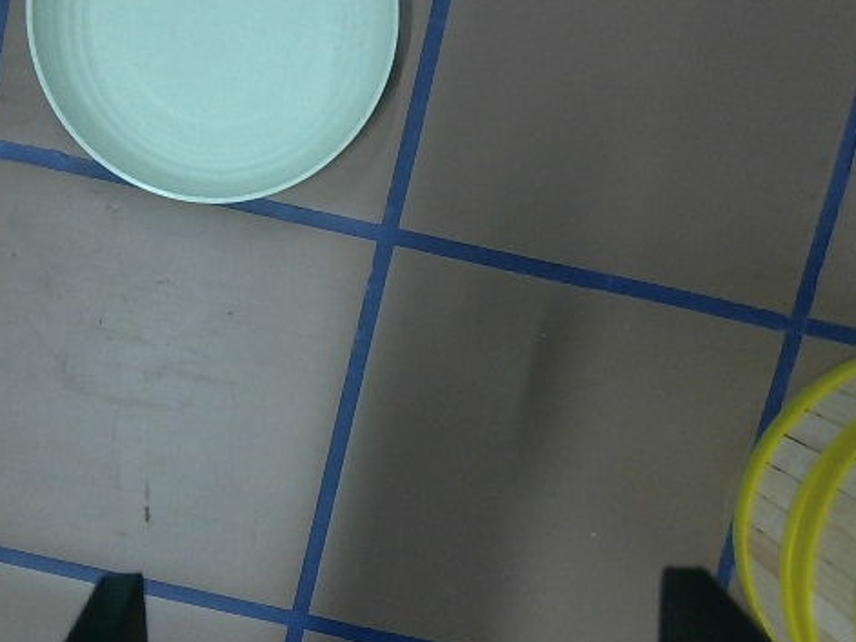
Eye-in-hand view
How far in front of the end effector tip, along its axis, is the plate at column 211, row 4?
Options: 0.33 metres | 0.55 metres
0.33 metres
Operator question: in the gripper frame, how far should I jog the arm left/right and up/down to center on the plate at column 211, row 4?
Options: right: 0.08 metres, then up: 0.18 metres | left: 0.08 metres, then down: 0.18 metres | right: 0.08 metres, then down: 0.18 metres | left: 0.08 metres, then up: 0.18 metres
left: 0.08 metres, then up: 0.18 metres
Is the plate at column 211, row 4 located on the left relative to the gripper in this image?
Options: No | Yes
Yes
